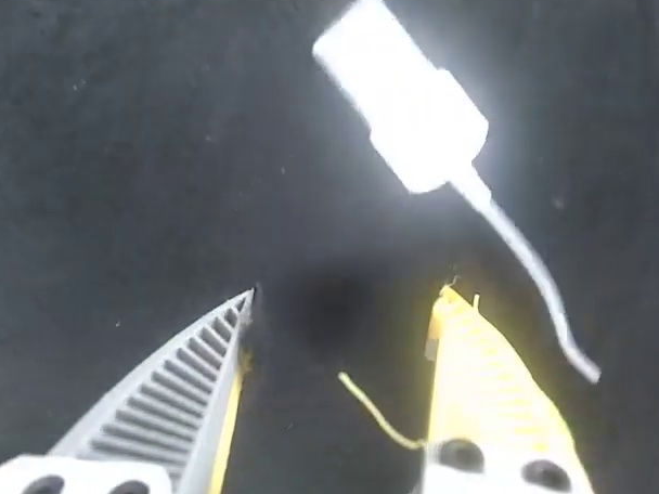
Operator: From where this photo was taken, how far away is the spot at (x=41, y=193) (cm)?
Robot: Approximately 14.5 centimetres.
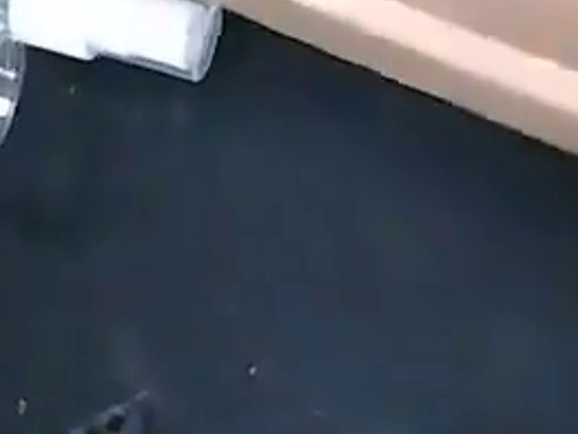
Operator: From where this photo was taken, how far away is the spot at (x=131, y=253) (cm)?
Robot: Approximately 22.1 centimetres.
